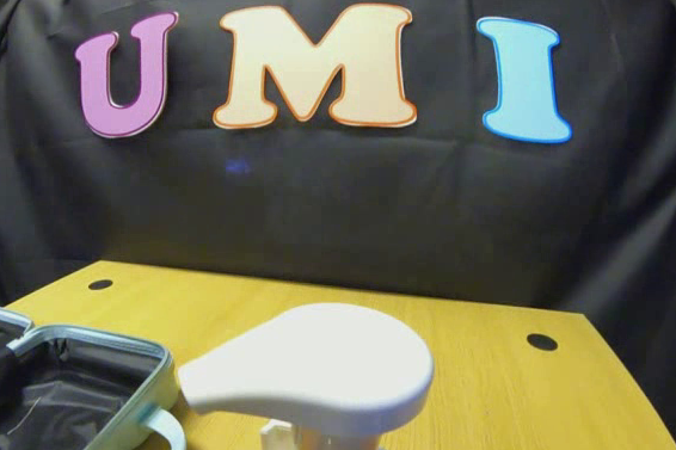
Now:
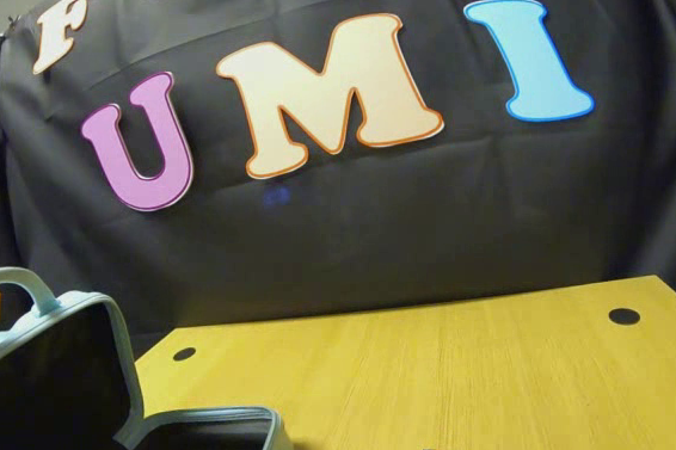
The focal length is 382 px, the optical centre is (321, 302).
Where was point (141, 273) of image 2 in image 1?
[81, 198]
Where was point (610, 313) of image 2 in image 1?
[529, 336]
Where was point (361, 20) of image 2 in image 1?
[374, 8]
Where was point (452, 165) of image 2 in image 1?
[412, 158]
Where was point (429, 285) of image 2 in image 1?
[355, 270]
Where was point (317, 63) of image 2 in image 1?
[316, 36]
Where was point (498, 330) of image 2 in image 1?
[412, 325]
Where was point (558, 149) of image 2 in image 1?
[520, 169]
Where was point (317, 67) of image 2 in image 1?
[314, 39]
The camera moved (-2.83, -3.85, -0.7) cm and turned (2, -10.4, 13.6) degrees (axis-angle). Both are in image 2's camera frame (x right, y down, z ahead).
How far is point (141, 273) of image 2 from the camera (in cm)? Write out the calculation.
Same point in image 1: (81, 198)
Lens distortion: too large to triangulate
Depth ≈ 86.2 cm
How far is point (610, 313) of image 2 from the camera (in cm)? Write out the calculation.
Same point in image 1: (529, 336)
Lens distortion: too large to triangulate
Depth ≈ 53.5 cm
